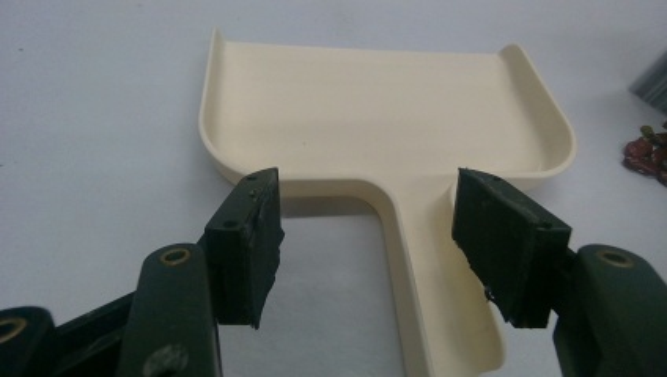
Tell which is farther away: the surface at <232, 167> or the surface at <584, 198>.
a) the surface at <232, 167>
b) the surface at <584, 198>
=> b
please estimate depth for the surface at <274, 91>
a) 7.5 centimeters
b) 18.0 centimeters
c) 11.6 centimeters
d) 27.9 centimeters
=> b
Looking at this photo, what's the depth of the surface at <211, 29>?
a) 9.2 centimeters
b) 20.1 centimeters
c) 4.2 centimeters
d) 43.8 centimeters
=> b
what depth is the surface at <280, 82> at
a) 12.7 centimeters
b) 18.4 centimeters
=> b
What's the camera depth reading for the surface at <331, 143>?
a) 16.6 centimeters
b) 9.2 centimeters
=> a
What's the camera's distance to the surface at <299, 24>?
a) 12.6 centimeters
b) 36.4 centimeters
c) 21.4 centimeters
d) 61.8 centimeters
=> c
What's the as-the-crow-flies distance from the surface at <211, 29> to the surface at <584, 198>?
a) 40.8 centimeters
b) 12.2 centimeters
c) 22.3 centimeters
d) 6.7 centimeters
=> c
